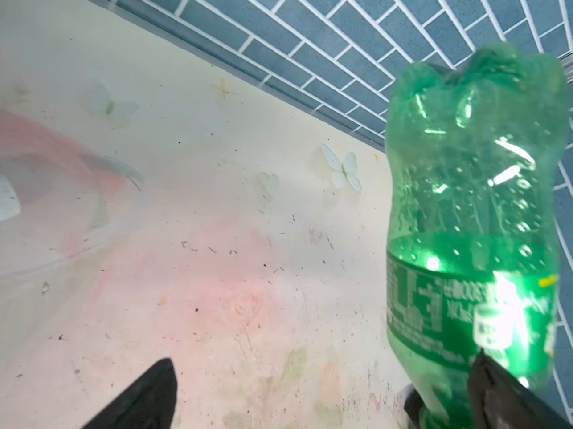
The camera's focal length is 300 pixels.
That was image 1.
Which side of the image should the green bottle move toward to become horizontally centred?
left
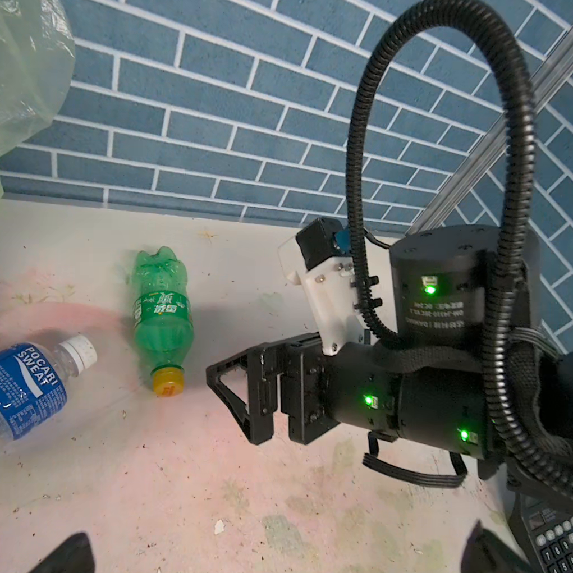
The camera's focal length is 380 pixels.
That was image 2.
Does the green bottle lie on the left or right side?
left
